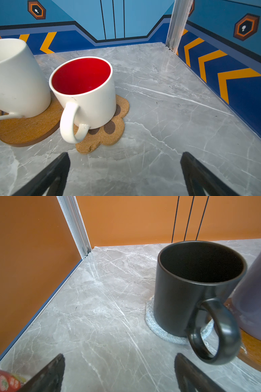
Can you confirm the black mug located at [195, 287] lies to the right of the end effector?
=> yes
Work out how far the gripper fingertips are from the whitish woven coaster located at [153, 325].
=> 0.108m
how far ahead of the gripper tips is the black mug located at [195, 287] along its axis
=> 0.032m
